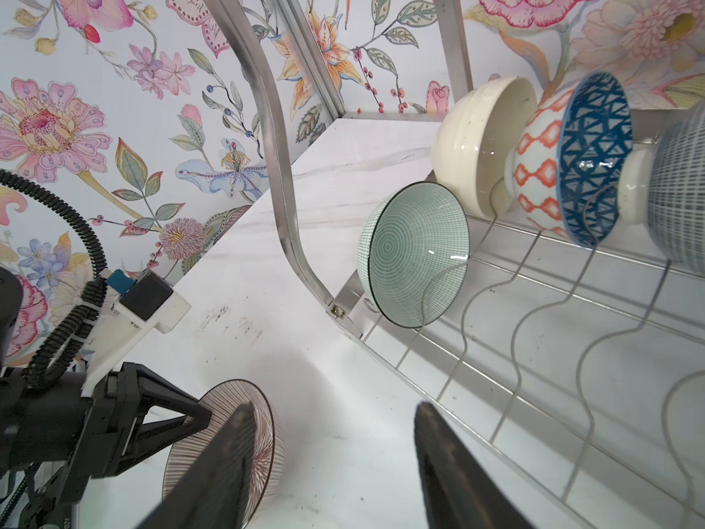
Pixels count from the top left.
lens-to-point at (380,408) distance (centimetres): 28
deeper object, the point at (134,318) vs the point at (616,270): point at (616,270)
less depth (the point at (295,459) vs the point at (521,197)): point at (521,197)
